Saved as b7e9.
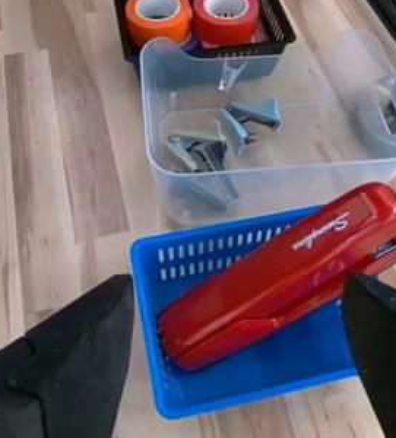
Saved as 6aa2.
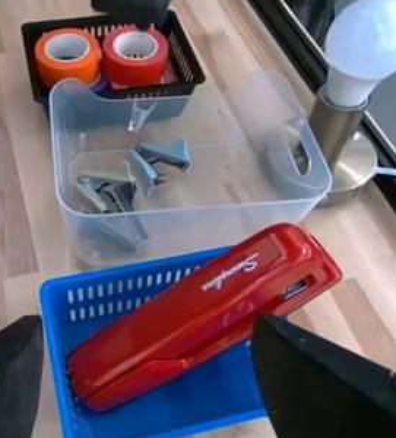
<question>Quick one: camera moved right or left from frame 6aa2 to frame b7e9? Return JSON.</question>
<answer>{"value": "left"}</answer>
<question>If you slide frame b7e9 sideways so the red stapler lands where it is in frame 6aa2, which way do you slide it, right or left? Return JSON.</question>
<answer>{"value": "left"}</answer>
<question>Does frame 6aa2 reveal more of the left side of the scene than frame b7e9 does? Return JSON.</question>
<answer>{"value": "no"}</answer>
